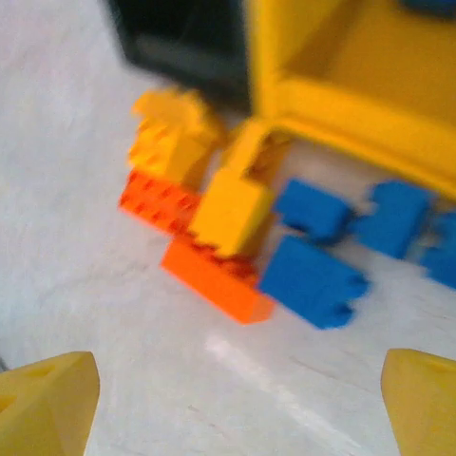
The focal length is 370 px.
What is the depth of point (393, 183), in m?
0.159
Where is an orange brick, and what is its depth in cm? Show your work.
Location: (228, 282)
Opposite edges: (172, 240), (271, 311)
Apparent span = sqrt((271 - 172)^2 + (311 - 240)^2) = 122 px
True span ≈ 6.9 cm
Depth = focal length * true span / apparent span = 370 * 6.9 / 122 = 20.9 cm
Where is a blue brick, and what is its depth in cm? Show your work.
Location: (316, 285)
Opposite edges: (271, 261), (348, 305)
Apparent span = sqrt((348 - 271)^2 + (305 - 261)^2) = 89 px
True span ≈ 4.1 cm
Depth = focal length * true span / apparent span = 370 * 4.1 / 89 = 17.0 cm
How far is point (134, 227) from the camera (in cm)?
27.3
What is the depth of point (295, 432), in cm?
19.8
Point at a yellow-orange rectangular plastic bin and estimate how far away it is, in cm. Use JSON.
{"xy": [409, 90], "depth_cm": 18.6}
